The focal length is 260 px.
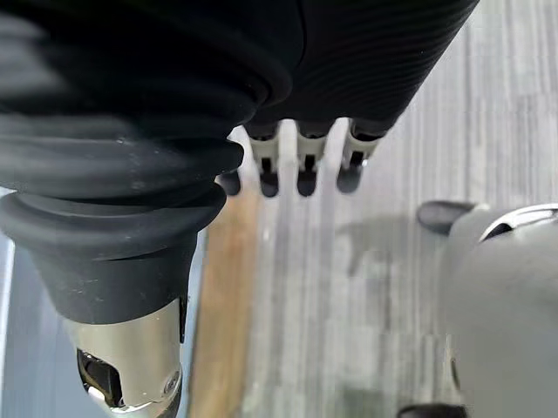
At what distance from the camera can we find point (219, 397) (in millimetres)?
612

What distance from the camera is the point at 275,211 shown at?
591mm

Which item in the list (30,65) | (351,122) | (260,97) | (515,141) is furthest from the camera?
(515,141)

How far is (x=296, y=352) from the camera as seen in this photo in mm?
568

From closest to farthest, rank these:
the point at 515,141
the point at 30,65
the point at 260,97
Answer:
the point at 30,65 < the point at 260,97 < the point at 515,141

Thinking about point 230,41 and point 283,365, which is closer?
point 230,41

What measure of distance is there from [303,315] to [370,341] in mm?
139

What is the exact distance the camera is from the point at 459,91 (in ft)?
1.650

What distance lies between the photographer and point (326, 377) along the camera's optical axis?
1.798 ft

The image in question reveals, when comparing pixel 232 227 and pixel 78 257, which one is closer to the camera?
pixel 78 257

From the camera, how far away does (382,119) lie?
100mm

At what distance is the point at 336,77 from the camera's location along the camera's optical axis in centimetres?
7.3

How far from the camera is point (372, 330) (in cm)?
52.6

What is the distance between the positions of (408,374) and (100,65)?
0.630m

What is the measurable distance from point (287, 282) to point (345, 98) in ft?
1.726

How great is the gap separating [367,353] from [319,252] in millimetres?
220

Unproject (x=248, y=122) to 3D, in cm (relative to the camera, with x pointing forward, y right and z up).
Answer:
(11.1, -1.0, 4.1)

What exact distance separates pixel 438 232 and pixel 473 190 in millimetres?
98

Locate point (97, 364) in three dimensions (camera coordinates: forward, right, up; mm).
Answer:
(65, -43, -36)

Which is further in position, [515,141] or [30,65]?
[515,141]

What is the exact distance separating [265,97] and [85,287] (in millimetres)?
60

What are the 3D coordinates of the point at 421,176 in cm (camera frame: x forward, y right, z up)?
(51.4, 29.2, 8.5)

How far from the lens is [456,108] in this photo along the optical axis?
0.503 m
